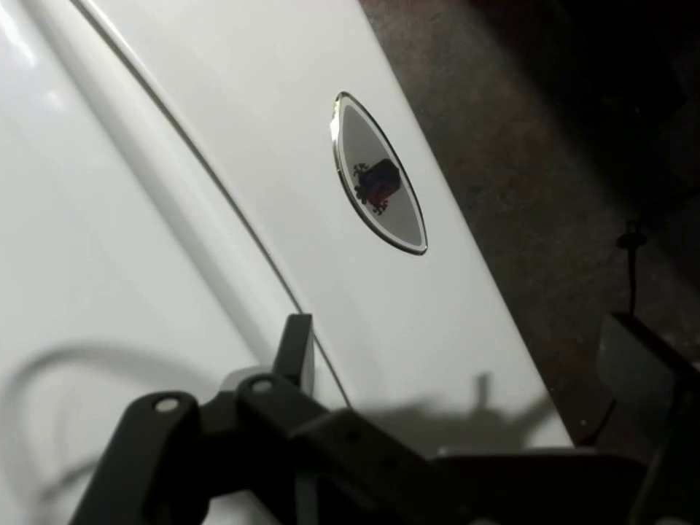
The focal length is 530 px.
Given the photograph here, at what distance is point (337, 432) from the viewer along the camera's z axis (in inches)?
3.66

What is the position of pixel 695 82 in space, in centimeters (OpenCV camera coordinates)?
(68.7, -35.9, 105.3)

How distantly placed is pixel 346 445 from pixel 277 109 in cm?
19.4

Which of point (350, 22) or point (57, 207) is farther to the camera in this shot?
point (350, 22)

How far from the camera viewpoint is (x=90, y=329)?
0.745ft

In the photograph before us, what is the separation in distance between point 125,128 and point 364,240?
121 mm

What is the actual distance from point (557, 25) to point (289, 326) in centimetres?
107.7

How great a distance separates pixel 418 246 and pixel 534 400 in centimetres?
13.4

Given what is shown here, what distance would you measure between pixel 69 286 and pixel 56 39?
99 mm

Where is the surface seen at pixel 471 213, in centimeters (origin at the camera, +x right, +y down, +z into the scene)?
(25.8, -10.5, 113.2)

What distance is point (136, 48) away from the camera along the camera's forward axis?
22.5 cm

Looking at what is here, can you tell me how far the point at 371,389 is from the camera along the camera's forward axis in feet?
0.919

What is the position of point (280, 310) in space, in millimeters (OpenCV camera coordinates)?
(-33, 23, 255)

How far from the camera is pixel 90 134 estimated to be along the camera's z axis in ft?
0.713

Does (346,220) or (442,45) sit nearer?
(346,220)

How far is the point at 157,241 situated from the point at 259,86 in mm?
85

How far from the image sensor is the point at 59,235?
0.222 metres

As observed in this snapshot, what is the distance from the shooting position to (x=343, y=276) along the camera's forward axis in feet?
0.885

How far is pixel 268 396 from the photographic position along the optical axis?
11.2cm

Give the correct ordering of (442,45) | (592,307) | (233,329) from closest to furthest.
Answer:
1. (233,329)
2. (442,45)
3. (592,307)

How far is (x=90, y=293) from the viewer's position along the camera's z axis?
0.744ft

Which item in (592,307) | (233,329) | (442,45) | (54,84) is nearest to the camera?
(54,84)

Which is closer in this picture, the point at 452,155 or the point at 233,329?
the point at 233,329
